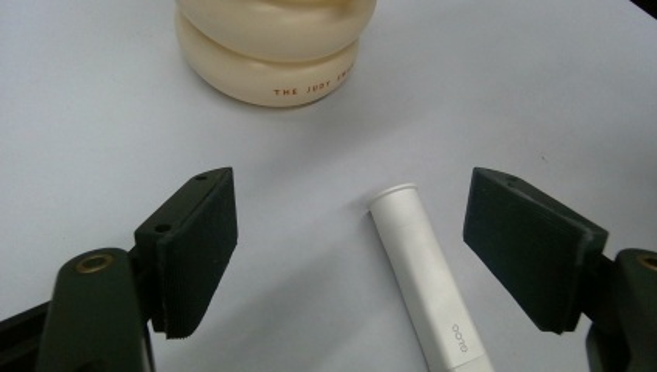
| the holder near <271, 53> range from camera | 150 millimeters |
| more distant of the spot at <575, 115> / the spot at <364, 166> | The spot at <575, 115> |
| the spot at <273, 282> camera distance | 149 millimeters |
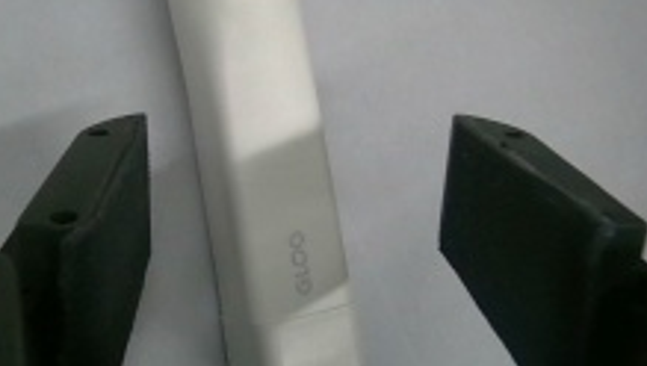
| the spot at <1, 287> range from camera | 63 millimeters |
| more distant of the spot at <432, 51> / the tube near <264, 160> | The spot at <432, 51> |
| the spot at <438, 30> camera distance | 160 millimeters |
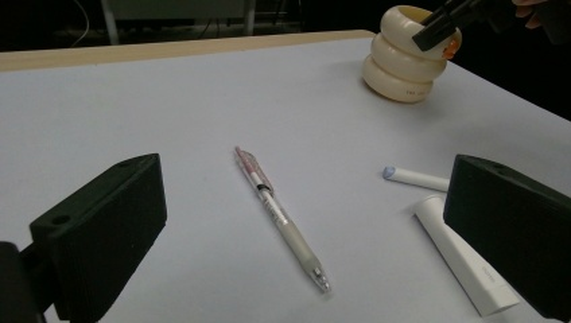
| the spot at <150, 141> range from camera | 270 millimeters |
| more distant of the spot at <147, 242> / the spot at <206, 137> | The spot at <206, 137> |
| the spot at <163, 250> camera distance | 195 millimeters |
